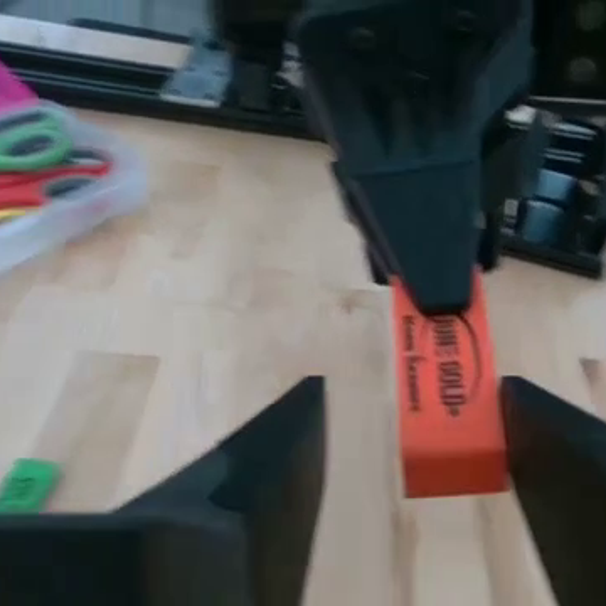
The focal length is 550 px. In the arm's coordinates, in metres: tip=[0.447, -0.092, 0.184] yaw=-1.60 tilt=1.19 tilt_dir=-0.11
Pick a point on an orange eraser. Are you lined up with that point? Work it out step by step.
Orange eraser: at (446, 376)
Spot straight below the gripper: (416, 403)
Error right in the picture ~ 0.006 m
Error up in the picture ~ 0.005 m
Picture right, in the arm's axes = (cos(yaw), sin(yaw)) = (cos(-1.60), sin(-1.60)) = (-0.029, -1.000)
Picture up, in the arm's axes = (-sin(yaw), cos(yaw)) = (1.000, -0.029)
Move = error right * picture right + error up * picture up = 0.006 * (-0.029, -1.000) + 0.005 * (1.000, -0.029) = (0.005, -0.006) m
Goal = tip + move = (0.447, -0.092) + (0.005, -0.006) = (0.452, -0.098) m
Distance to move = sqrt(0.005**2 + (-0.006)**2) = 0.008 m
Lined up (within 0.02 m)? 0.008 < 0.02, so yes
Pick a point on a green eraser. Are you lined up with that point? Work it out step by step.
Green eraser: at (22, 494)
Spot straight below the gripper: (416, 403)
Error right in the picture ~ -0.144 m
Error up in the picture ~ 0.063 m (measured parallel to the ground, though from here the point appears below the landing spot)
Picture right, in the arm's axes = (cos(yaw), sin(yaw)) = (cos(-1.60), sin(-1.60)) = (-0.029, -1.000)
Picture up, in the arm's axes = (-sin(yaw), cos(yaw)) = (1.000, -0.029)
Move = error right * picture right + error up * picture up = -0.144 * (-0.029, -1.000) + 0.063 * (1.000, -0.029) = (0.067, 0.142) m
Goal = tip + move = (0.447, -0.092) + (0.067, 0.142) = (0.514, 0.050) m
Distance to move = sqrt(0.067**2 + 0.142**2) = 0.157 m
Lined up (within 0.02 m)? 0.157 >= 0.02, so no
